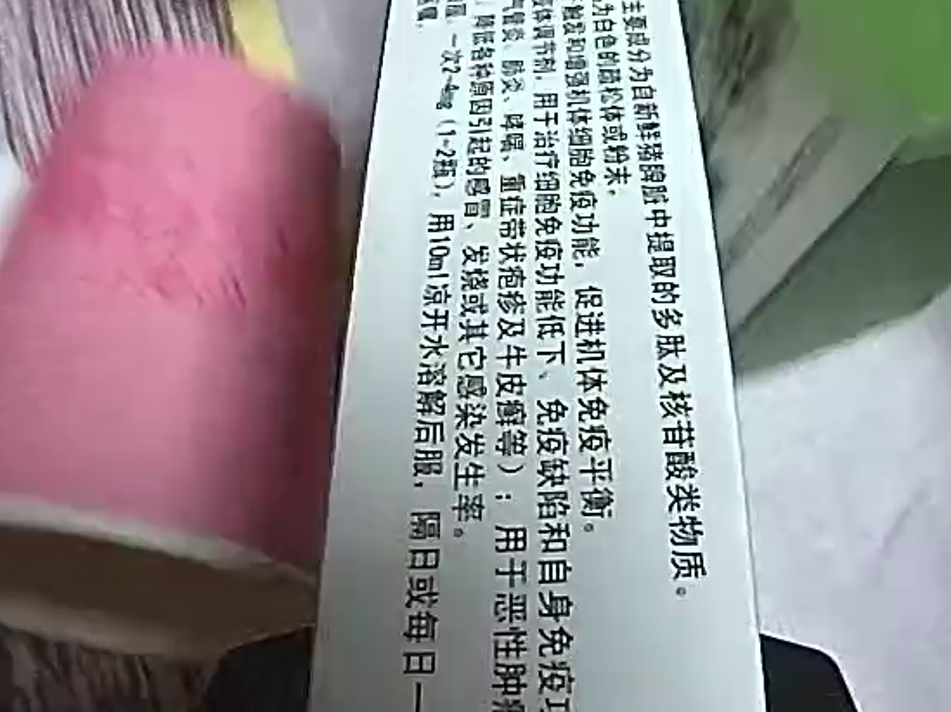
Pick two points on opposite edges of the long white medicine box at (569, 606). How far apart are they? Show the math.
Actual size ≈ 3.3 cm
Endpoints: (321, 606), (756, 606)
Size in pixels = 756 − 321 = 435 px
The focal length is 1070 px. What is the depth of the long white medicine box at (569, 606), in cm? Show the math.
Distance = focal length × actual size / size in pixels = 1070 × 3.3 / 435 = 8.1 cm
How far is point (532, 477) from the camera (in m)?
0.083
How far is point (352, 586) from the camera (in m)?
0.080
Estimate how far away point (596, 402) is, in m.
0.086
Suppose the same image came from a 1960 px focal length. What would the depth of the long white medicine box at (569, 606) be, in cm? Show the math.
Distance = focal length × actual size / size in pixels = 1960 × 3.3 / 435 = 14.9 cm
